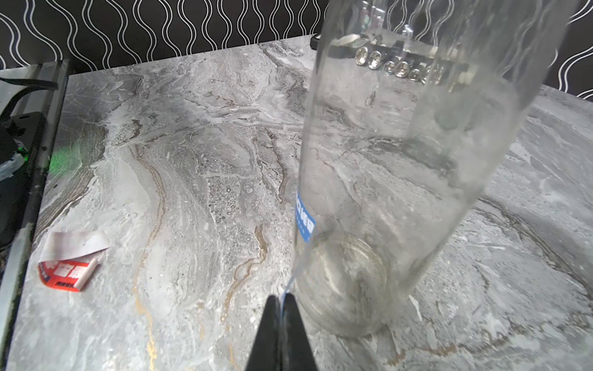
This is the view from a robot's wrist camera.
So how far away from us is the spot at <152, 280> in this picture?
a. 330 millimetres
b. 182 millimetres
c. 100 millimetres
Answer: b
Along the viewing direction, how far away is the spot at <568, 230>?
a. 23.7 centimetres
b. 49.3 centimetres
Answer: a
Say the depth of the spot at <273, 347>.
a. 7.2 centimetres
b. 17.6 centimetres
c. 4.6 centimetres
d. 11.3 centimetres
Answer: a
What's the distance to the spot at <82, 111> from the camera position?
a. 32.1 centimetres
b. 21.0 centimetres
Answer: a
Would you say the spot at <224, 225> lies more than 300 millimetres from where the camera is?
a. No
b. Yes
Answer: a
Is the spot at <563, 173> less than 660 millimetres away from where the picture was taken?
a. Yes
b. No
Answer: a
